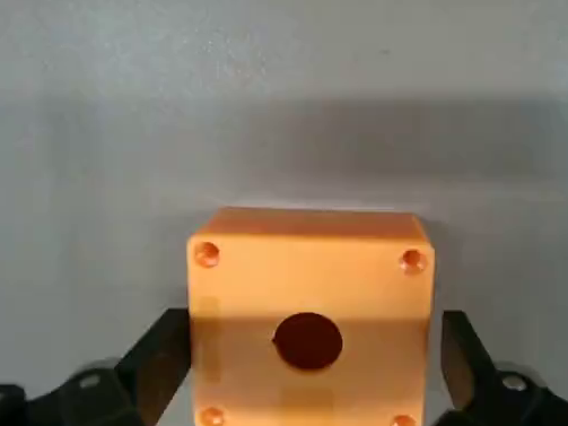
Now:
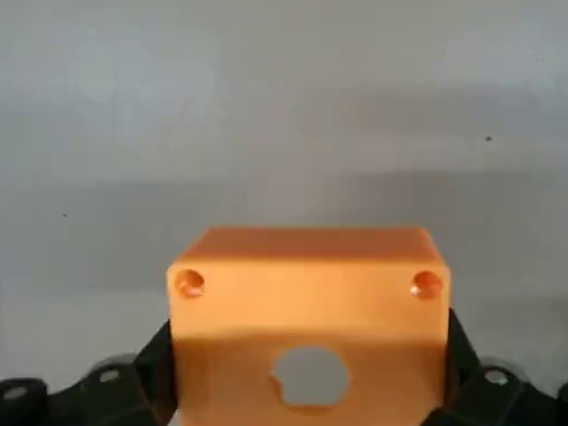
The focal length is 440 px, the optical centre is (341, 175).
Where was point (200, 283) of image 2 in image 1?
moved
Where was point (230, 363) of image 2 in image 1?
moved
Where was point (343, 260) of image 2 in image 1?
moved
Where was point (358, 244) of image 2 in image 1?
moved
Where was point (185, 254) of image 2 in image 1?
moved
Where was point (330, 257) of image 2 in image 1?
moved
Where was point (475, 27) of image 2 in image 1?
out of view
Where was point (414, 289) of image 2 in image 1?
moved
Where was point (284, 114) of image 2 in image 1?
out of view
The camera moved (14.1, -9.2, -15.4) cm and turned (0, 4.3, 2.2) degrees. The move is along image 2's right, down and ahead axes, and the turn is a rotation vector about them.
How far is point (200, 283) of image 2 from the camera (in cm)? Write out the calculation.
Same point in image 1: it moved, so can't triangulate
Depth ≈ 11.9 cm
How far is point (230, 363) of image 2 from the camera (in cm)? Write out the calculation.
Same point in image 1: it moved, so can't triangulate
Depth ≈ 11.9 cm
